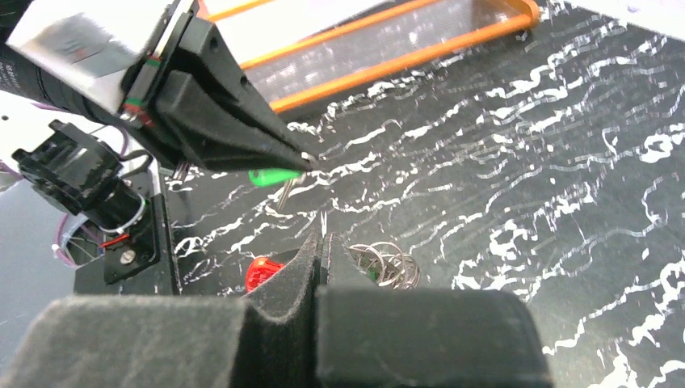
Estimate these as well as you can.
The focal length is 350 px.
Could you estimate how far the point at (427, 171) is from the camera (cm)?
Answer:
41.3 cm
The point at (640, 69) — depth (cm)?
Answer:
43.4 cm
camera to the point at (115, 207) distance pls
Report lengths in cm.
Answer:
43.7 cm
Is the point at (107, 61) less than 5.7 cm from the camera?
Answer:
no
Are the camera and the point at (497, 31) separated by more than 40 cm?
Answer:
yes
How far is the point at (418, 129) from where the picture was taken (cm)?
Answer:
46.1 cm
